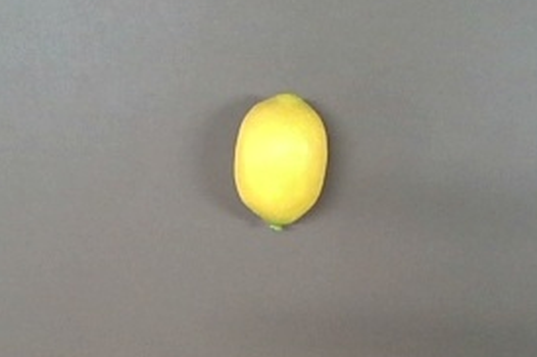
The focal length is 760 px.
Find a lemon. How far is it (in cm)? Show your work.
Location: (281, 144)
Opposite edges: (281, 95), (281, 228)
Apparent size = 228 − 95 = 133 px
True size ≈ 8.9 cm
Depth = focal length × true size ÷ apparent size = 760 × 8.9 ÷ 133 = 50.9 cm
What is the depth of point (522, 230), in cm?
55.8
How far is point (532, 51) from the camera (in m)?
0.527
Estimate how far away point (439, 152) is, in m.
0.546
